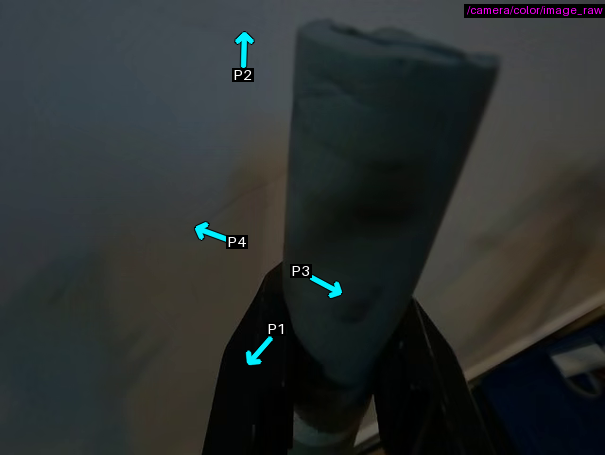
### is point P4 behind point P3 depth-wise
Yes

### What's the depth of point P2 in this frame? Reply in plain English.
About 0.116 m from the camera.

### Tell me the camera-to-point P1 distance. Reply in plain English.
Roughly 0.064 m.

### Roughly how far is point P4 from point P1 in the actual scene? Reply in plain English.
Estimated: 0.098 m.

